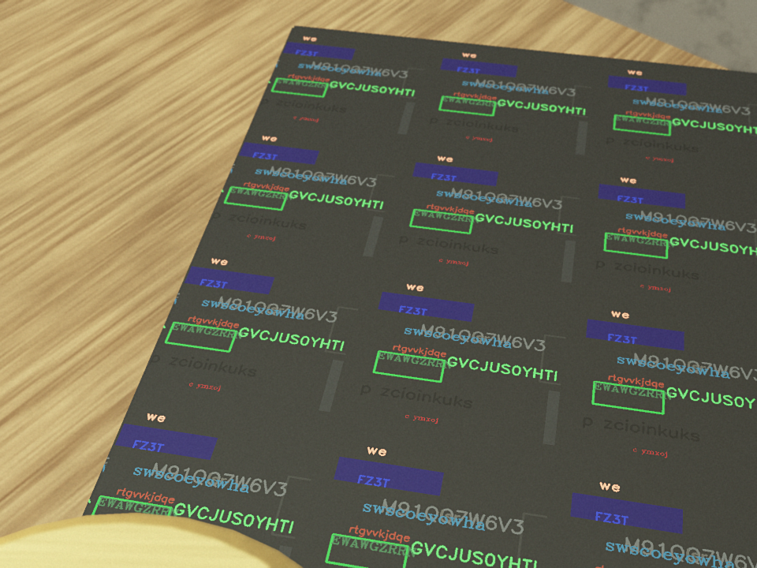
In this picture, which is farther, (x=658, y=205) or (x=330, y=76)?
(x=330, y=76)

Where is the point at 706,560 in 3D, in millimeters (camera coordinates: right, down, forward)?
(71, 60, 248)

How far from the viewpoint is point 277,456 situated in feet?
0.878

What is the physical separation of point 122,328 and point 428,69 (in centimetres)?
13.4

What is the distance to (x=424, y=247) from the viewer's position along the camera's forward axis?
316mm

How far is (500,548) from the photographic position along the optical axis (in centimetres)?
25.0

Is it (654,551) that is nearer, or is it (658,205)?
(654,551)

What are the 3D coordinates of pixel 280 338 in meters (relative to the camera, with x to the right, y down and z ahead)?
(-0.025, 0.014, 0.293)

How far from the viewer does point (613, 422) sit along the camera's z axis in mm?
274

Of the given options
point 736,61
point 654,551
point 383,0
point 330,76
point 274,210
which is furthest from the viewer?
point 736,61

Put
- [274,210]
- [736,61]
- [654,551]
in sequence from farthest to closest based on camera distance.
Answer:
1. [736,61]
2. [274,210]
3. [654,551]

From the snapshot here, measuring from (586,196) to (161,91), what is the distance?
0.149 meters

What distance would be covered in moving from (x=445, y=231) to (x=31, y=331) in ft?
0.381

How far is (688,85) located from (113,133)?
0.185 metres

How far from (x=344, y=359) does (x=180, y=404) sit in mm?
42

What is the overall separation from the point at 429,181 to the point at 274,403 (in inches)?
3.58

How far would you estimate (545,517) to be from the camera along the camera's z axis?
0.256m

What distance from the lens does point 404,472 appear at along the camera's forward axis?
26.4 centimetres

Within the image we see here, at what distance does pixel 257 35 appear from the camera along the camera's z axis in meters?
0.409

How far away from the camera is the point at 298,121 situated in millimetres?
355

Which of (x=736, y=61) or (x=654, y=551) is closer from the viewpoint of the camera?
(x=654, y=551)

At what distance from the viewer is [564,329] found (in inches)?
11.60

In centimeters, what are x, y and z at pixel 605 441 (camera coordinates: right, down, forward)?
(5.3, 3.7, 27.0)
